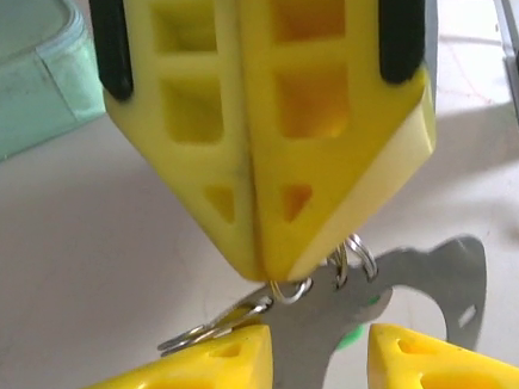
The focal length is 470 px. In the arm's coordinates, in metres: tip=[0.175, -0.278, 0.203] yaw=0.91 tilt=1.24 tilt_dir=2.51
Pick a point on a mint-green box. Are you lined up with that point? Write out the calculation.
Mint-green box: at (14, 82)
Going straight down, the gripper lands at: (318, 349)
Error right in the image ≈ -0.265 m
Error up in the image ≈ 0.292 m
Image right, in the arm's axes = (cos(yaw), sin(yaw)) = (cos(0.91), sin(0.91)) = (0.614, 0.790)
Image up, in the arm's axes = (-sin(yaw), cos(yaw)) = (-0.790, 0.614)
Move = error right · image right + error up · image up = -0.265 · (0.614, 0.790) + 0.292 · (-0.790, 0.614) = (-0.393, -0.030) m
New position = tip + move = (0.175, -0.278) + (-0.393, -0.030) = (-0.218, -0.308) m
Distance to move = √((-0.393)² + (-0.030)²) = 0.394 m
Lined up (within 0.02 m)? 0.394 ≥ 0.02, so no
